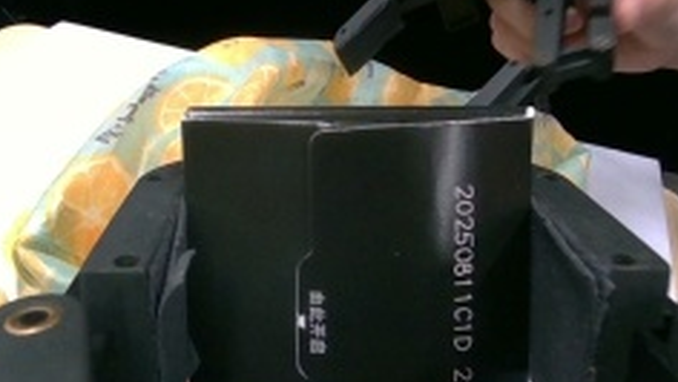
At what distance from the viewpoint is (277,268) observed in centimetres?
8.5

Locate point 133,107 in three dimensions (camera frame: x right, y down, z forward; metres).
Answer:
(-0.083, -0.033, 0.243)

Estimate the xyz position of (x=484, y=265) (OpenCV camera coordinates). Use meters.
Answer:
(0.019, 0.010, 0.087)

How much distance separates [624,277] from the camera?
74mm

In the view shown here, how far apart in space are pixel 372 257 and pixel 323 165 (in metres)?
0.014

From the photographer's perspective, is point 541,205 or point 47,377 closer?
point 47,377

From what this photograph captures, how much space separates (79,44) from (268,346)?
49.6 cm

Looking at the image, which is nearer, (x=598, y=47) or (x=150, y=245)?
(x=150, y=245)

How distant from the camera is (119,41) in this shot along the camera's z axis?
519mm

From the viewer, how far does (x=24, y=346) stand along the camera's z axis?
0.063 meters

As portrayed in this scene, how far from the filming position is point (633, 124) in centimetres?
136.3

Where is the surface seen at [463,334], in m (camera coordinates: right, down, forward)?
(0.017, 0.019, 0.087)

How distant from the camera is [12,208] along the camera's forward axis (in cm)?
35.8

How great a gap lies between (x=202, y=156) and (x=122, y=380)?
31mm

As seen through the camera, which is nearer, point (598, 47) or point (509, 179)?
point (509, 179)

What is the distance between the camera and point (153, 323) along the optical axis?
7.3 cm

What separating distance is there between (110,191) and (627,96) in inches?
51.03

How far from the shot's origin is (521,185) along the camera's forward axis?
88 millimetres

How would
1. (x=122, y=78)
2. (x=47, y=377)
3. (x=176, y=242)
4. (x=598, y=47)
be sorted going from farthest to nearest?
(x=122, y=78)
(x=598, y=47)
(x=176, y=242)
(x=47, y=377)

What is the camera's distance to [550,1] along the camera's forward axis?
0.275 metres

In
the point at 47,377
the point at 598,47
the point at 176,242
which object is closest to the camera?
the point at 47,377

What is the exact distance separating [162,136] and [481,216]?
7.08 inches

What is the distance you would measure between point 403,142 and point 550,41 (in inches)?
8.22
